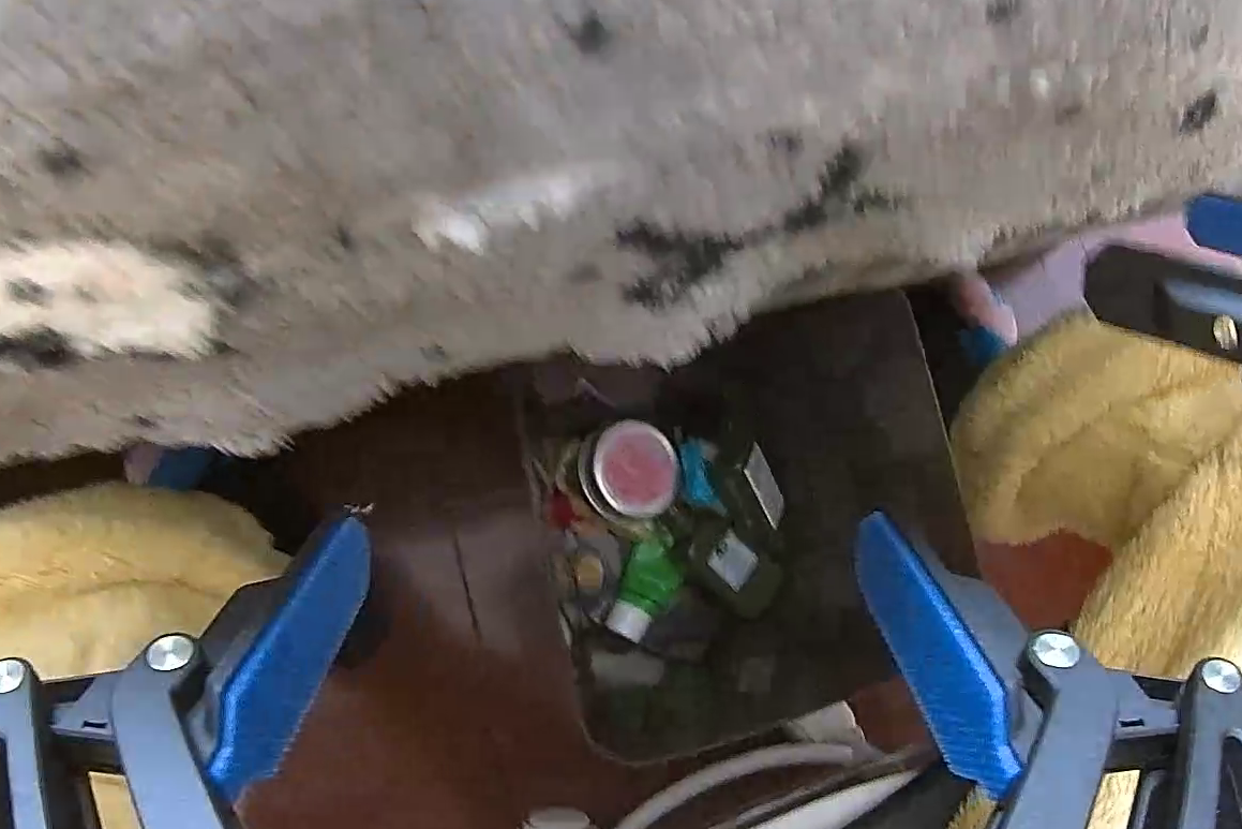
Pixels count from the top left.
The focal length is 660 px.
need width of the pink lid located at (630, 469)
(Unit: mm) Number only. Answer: 61
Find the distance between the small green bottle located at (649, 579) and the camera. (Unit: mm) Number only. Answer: 435
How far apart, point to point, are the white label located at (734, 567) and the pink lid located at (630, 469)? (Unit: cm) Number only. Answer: 10.4
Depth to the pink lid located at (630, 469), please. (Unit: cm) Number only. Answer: 42.9
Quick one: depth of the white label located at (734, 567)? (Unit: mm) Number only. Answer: 436
